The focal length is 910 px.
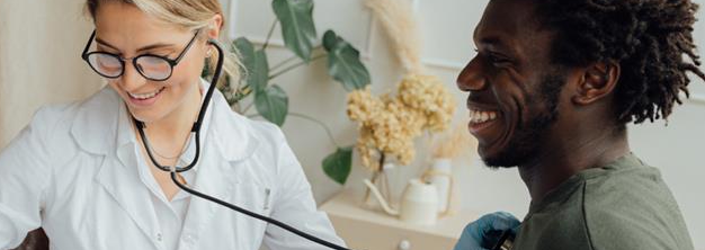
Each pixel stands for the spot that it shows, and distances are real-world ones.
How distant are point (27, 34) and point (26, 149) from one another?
143 centimetres

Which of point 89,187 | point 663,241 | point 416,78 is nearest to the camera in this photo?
point 663,241

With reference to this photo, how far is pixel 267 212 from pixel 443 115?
1.00m

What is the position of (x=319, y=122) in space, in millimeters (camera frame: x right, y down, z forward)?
(-101, -9, 2741)

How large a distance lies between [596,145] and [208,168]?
2.55 ft

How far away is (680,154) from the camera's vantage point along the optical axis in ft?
8.12

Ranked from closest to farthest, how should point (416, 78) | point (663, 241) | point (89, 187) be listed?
point (663, 241) → point (89, 187) → point (416, 78)

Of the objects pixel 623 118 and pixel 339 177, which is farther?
pixel 339 177

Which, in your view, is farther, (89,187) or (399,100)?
(399,100)

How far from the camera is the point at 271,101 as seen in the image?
2525mm

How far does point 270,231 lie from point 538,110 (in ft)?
2.59

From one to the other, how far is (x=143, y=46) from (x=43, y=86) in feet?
5.27

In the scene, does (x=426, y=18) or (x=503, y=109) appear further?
(x=426, y=18)

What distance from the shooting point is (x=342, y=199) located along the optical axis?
2.62 metres

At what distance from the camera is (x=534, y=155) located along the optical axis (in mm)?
876

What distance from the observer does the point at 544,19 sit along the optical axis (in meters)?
0.82

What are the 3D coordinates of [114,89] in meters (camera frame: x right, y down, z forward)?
(-0.39, -0.06, 1.49)

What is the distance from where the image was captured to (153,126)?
1.50 meters

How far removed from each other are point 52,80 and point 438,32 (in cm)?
120

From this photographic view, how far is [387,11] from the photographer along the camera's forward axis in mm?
2567

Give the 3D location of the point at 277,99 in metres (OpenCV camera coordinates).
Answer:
(-0.21, -0.07, 2.54)

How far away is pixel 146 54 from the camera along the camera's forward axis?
4.31 ft

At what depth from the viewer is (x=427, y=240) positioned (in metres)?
2.35
